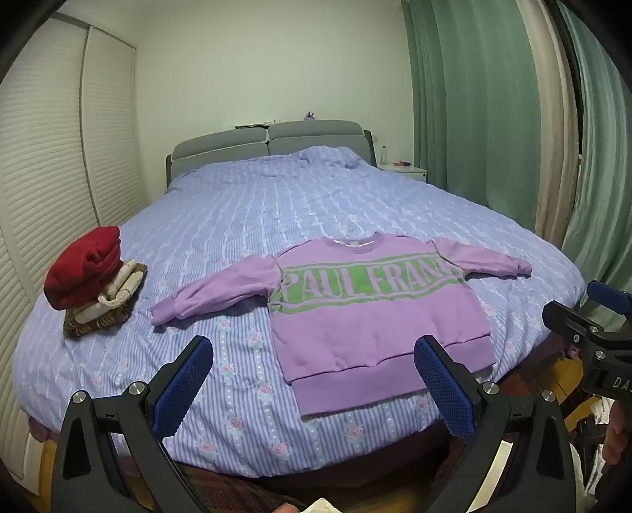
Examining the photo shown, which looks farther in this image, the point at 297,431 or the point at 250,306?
the point at 250,306

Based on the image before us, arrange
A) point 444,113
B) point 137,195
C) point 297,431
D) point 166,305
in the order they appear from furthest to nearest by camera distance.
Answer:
point 137,195
point 444,113
point 166,305
point 297,431

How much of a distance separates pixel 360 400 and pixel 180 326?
0.305 m

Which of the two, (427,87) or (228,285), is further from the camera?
(427,87)

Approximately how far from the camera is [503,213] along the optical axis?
1201 millimetres

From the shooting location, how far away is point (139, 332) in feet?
1.104

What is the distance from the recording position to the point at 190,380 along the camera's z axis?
85 millimetres

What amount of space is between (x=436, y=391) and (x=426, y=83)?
7.885 ft

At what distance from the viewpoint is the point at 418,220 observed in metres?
0.643

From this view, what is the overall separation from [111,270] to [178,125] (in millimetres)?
2066

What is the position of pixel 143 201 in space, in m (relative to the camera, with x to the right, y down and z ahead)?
(-1.636, -0.647, 1.881)

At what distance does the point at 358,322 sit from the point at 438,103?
210.4 centimetres

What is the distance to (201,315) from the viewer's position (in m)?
0.381

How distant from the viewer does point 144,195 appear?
190.4 cm

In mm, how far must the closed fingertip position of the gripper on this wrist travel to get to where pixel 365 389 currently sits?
195

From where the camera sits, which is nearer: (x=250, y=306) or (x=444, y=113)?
(x=250, y=306)

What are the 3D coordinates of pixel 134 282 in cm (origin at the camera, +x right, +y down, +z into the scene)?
(-37.3, 3.1, 40.9)

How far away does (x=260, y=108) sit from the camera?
1808 millimetres

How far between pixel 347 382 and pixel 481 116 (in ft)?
6.017

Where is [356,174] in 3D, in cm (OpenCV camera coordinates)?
(23.3, -49.6, 120.9)

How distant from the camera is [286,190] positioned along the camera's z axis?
989 millimetres

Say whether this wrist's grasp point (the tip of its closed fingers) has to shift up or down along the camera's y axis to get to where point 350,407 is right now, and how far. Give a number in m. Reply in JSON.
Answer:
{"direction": "down", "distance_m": 0.135}

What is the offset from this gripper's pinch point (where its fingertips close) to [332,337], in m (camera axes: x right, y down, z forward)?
(0.029, 0.062, 0.200)

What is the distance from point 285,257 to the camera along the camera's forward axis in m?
0.498

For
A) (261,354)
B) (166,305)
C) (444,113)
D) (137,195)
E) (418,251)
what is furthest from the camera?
(137,195)

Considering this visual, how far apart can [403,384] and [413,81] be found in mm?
2592

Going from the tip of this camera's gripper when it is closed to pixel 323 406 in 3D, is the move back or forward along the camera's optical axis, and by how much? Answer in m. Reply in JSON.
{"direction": "forward", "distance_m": 0.130}
